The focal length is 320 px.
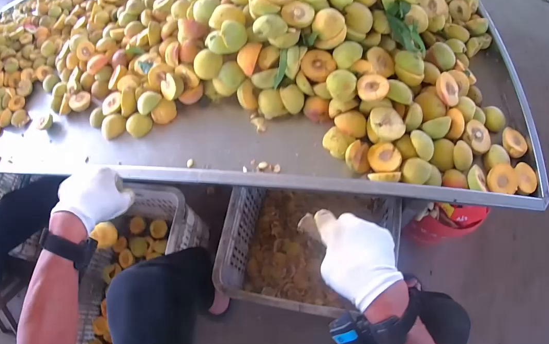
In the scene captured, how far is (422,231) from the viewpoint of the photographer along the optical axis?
27.47 inches

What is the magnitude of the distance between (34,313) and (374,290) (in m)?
0.375

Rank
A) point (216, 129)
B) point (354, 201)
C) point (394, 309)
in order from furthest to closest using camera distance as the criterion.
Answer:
point (354, 201) > point (216, 129) > point (394, 309)

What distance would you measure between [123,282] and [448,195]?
1.661ft

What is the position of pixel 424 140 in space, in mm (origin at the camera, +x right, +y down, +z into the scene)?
(250, -56, 483)

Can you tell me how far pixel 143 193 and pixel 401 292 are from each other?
0.625 m

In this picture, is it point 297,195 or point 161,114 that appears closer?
point 161,114

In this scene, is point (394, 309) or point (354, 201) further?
point (354, 201)

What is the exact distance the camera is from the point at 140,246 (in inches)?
33.80

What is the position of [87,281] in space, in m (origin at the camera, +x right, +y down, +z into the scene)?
(-0.540, 0.315, 0.770)

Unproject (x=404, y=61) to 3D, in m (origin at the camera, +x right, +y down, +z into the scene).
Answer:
(0.242, -0.202, 0.523)

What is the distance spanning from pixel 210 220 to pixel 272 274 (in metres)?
0.298

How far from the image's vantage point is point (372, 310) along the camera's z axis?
11.78 inches

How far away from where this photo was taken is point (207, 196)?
3.131 ft

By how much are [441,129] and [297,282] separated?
476 millimetres

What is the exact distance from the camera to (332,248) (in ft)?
1.160

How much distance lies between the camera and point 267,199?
88.6 cm

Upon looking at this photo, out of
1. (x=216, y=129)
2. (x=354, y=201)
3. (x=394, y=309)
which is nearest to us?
(x=394, y=309)

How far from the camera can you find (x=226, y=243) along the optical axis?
0.629 metres

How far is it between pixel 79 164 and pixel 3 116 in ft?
1.312

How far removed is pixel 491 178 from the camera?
1.496ft

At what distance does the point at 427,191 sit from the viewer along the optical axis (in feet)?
1.452
